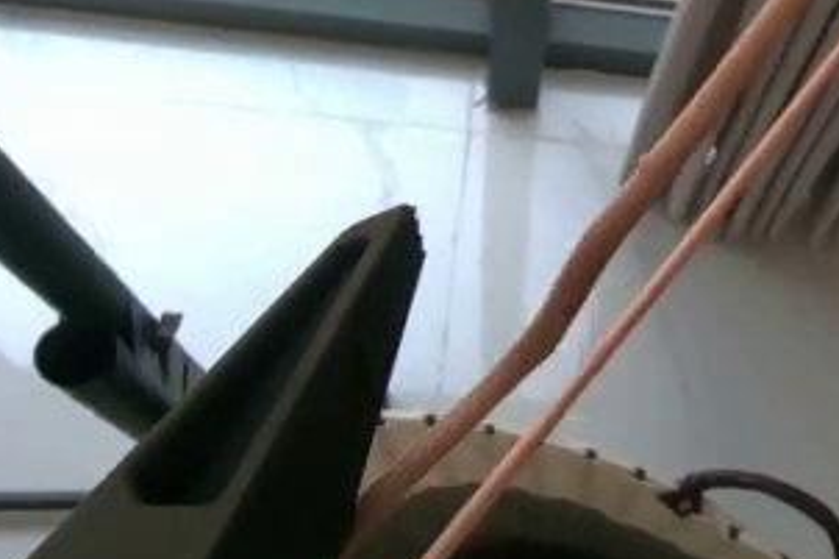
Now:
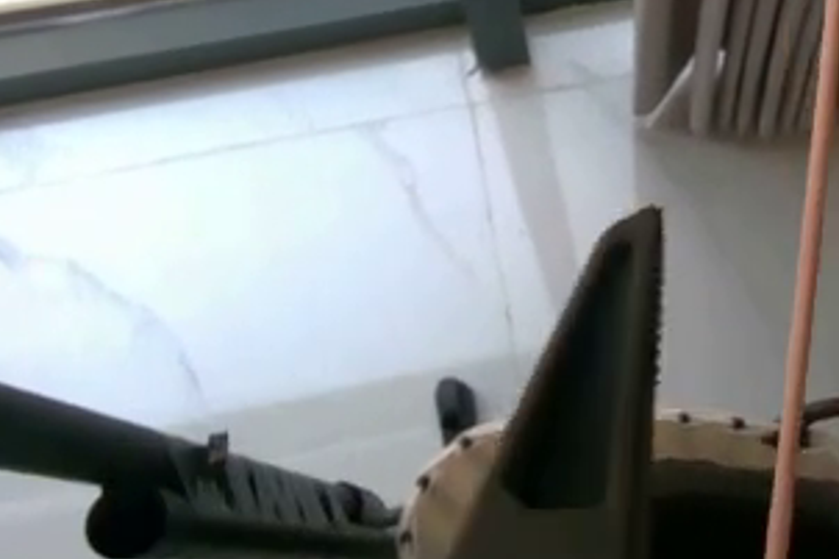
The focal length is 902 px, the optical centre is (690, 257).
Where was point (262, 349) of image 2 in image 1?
[198, 300]
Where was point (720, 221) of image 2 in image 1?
[670, 303]
